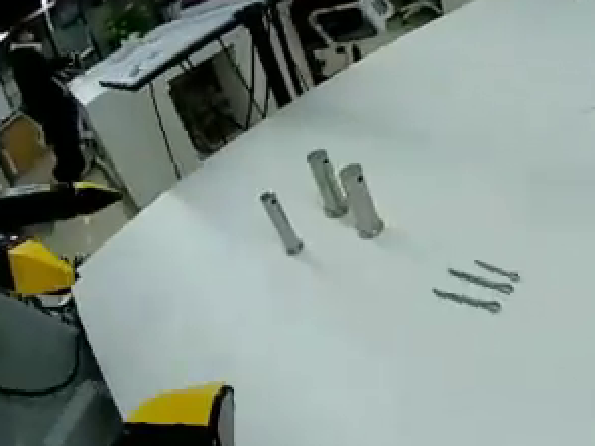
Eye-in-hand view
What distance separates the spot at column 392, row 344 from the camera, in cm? About 27.1 cm
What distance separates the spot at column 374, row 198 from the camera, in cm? About 39.2 cm
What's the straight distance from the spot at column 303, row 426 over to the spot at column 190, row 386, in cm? About 10.5 cm
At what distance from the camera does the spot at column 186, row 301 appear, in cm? About 38.5 cm
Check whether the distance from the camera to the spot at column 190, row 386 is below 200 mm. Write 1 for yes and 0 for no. 0
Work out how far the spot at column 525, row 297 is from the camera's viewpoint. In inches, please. About 9.9 in
